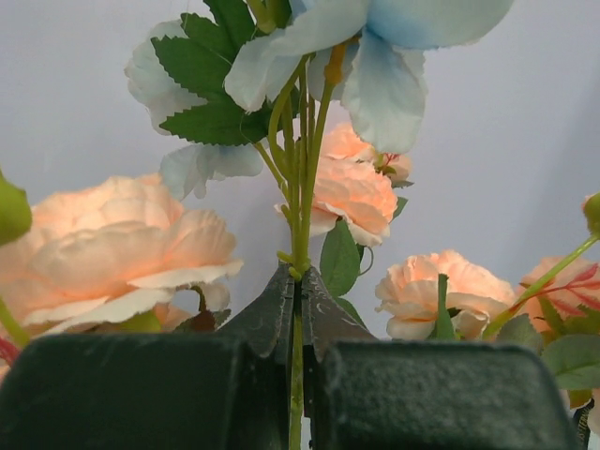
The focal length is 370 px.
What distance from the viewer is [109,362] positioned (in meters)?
0.03

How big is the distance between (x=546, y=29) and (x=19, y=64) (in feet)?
1.63

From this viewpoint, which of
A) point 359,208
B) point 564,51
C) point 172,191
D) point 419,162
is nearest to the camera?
point 172,191

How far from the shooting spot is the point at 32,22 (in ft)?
0.73

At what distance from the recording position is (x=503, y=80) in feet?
1.31

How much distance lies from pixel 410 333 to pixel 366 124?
121 mm

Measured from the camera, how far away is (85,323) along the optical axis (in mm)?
87

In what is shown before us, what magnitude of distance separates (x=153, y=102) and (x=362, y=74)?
6.9 cm

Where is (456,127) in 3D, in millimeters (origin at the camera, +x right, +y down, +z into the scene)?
(166, -108, 389)

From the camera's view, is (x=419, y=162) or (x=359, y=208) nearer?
(x=359, y=208)

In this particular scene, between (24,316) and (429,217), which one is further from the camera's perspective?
(429,217)

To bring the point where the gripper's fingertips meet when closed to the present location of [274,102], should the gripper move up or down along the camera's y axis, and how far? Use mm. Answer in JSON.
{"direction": "up", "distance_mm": 57}

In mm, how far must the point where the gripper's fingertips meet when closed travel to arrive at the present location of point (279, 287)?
33

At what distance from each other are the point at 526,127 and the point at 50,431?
51.4 centimetres

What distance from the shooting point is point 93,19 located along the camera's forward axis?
9.19 inches

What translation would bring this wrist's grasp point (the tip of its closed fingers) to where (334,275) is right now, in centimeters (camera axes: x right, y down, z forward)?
(2.1, 0.8, 6.7)

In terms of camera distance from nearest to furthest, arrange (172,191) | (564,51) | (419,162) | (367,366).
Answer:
(367,366)
(172,191)
(419,162)
(564,51)

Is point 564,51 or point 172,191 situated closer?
point 172,191

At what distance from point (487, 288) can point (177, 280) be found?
13.4 centimetres

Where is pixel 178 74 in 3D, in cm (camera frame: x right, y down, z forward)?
(-3.7, -4.6, 10.9)

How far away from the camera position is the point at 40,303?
9.2cm

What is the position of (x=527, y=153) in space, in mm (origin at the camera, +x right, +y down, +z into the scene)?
(277, -92, 443)

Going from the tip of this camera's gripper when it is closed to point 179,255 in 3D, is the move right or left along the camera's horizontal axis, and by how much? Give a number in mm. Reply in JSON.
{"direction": "left", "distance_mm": 34}

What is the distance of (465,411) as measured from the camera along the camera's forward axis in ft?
0.10

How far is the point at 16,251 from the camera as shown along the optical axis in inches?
3.56

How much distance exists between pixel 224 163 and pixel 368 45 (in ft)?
0.20

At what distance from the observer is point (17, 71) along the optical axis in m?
0.23
